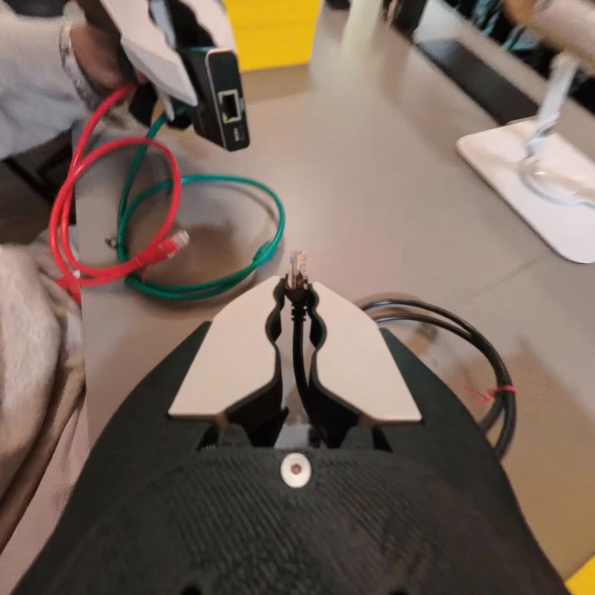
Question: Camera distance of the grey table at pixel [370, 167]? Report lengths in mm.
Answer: Close to 325 mm.

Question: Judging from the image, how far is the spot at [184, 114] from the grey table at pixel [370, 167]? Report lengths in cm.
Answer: Close to 22.3 cm.

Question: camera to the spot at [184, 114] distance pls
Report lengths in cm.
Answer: Around 25.3 cm.

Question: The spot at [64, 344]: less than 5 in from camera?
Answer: Nope

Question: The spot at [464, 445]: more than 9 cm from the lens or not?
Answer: Nope

